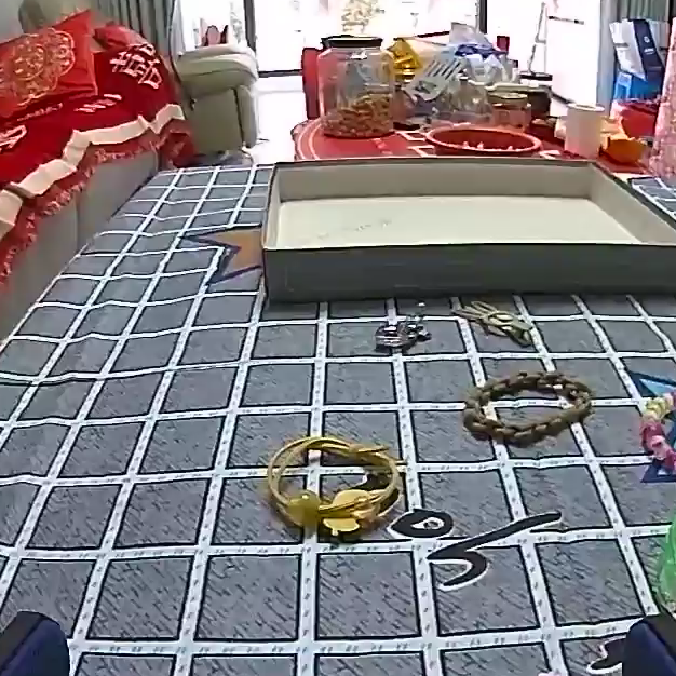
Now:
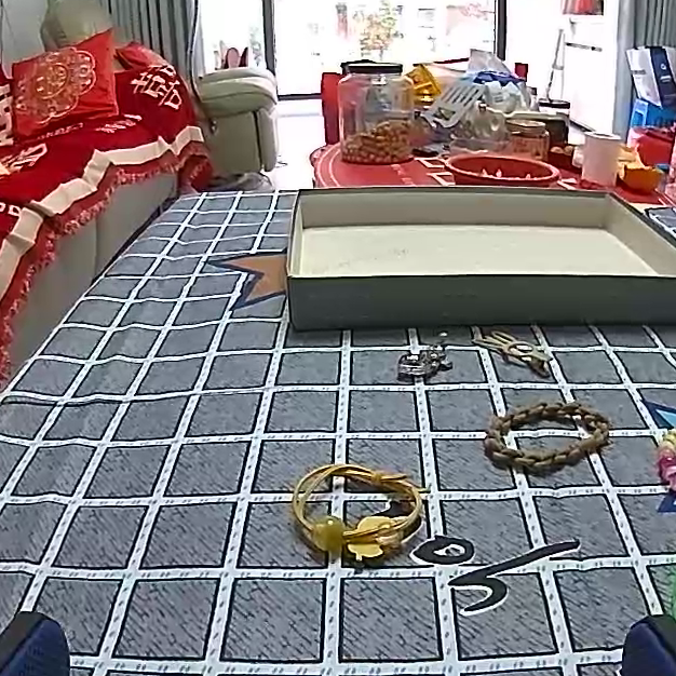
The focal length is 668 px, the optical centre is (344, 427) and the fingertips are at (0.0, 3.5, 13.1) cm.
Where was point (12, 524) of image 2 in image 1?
out of view
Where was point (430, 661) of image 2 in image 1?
[408, 637]
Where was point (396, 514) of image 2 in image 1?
[373, 488]
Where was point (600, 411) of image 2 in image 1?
[583, 381]
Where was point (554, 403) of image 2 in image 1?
[535, 372]
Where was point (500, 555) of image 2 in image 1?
[480, 528]
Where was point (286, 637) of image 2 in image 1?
[261, 615]
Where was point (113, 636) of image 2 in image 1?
[87, 617]
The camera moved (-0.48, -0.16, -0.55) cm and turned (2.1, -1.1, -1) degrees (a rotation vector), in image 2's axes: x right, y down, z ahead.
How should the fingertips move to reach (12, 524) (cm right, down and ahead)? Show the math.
Same point in image 1: out of view, so can't triangulate
Depth: about 27.0 cm
Right of the camera: about -14.9 cm
Down from the camera: about 4.3 cm
Offset = (right, down, depth) - fingertips = (-14.9, 4.3, 27.0) - (0.0, 3.5, 13.1) = (-14.9, 0.8, 13.9) cm
Would the fingertips close on that exact spot? no
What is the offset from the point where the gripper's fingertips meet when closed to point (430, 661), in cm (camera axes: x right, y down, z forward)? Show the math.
Same point in image 1: (408, 637)
Lens distortion: too large to triangulate
Depth: about 20.9 cm
Right of the camera: about 2.8 cm
Down from the camera: about 7.7 cm
Offset = (right, down, depth) - fingertips = (2.8, 7.7, 20.9) - (0.0, 3.5, 13.1) = (2.8, 4.2, 7.8) cm
Would the fingertips close on that exact spot? no
